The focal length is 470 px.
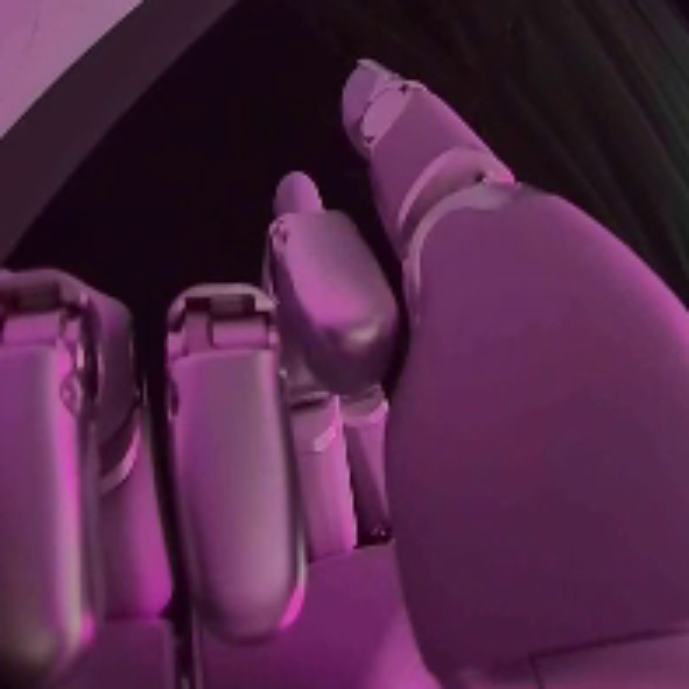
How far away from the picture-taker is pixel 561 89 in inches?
42.54

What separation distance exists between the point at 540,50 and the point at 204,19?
1051mm

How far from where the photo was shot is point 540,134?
3.202 ft

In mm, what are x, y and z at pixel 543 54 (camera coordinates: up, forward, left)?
(625, 1077, -525)

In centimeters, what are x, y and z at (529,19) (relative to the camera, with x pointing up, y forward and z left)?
(71.3, 108.0, -49.2)

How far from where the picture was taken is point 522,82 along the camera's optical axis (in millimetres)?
990

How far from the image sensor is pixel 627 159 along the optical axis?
3.914 ft

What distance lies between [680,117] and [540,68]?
1.09 meters

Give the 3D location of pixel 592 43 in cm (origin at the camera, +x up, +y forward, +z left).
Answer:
(79.8, 127.0, -81.1)

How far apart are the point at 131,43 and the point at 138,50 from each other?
0.047ft

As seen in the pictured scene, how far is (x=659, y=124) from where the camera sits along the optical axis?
1411mm

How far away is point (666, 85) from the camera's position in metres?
1.58

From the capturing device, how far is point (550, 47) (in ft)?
3.63

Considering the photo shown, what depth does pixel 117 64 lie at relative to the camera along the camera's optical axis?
27.2 cm

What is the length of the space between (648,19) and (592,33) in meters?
0.88

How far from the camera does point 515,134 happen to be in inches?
36.64
